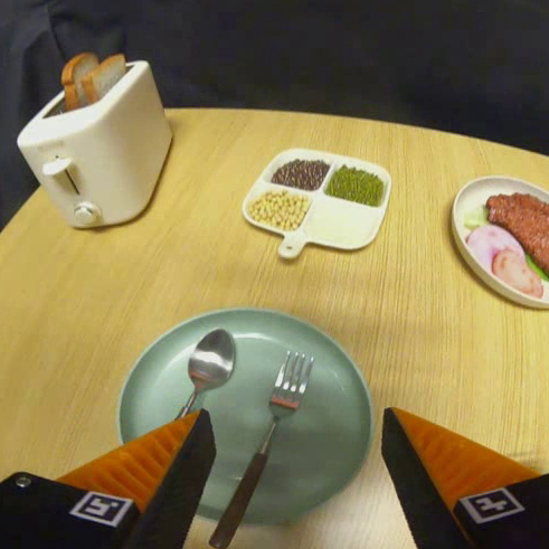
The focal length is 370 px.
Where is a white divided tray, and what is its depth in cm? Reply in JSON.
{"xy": [341, 224], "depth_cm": 40.4}
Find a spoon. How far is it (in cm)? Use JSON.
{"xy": [213, 358], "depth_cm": 29.3}
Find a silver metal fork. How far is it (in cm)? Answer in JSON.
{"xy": [292, 380], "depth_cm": 29.2}
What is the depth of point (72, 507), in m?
0.059
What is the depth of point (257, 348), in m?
0.310
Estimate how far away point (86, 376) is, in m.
0.299
